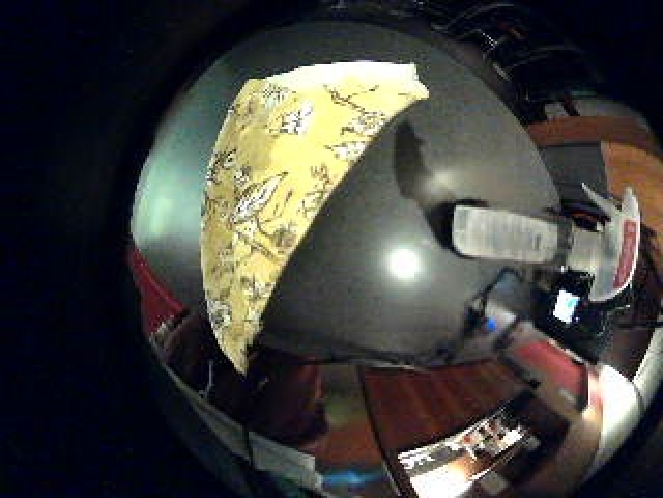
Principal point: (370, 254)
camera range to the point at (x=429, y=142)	180 mm
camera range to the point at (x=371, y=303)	212 mm
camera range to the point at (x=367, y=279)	203 mm
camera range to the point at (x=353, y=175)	173 mm
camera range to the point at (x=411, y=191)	190 mm
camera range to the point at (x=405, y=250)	203 mm
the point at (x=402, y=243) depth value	201 mm
